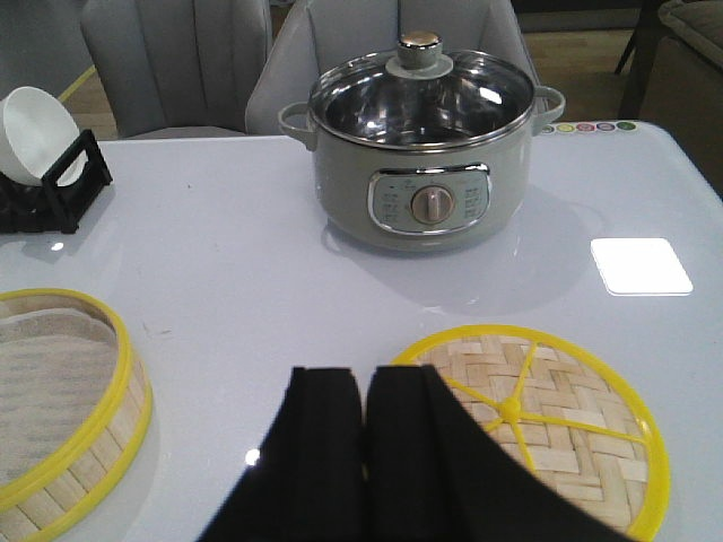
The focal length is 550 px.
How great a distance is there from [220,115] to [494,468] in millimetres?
1495

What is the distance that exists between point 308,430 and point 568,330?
0.475m

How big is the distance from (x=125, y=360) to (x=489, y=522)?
42.3 centimetres

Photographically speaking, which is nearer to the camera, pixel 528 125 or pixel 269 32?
pixel 528 125

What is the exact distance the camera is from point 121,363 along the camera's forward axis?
43.1cm

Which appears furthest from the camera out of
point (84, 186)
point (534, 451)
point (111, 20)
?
point (111, 20)

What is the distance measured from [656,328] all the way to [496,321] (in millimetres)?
144

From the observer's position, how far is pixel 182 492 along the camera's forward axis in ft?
1.377

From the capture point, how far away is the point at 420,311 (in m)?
0.548

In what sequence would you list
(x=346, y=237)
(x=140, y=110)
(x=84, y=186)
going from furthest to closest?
(x=140, y=110) → (x=84, y=186) → (x=346, y=237)

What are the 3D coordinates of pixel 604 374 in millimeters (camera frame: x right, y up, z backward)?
(200, -95, -455)

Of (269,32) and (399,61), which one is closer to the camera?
(399,61)

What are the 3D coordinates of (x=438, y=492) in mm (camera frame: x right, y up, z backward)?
(12, -34, -82)

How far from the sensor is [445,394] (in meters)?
0.103

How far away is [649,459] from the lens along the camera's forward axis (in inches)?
15.64

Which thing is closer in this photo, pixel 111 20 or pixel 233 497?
pixel 233 497

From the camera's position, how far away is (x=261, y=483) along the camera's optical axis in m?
0.079

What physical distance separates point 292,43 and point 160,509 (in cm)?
72.3

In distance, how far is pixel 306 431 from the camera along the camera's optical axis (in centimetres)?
9.2

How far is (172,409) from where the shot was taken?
47.7 centimetres

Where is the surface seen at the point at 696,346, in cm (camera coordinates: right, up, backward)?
(30.0, -7.8, -49.8)

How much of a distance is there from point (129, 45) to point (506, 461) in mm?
1530

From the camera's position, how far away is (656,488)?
1.252 ft
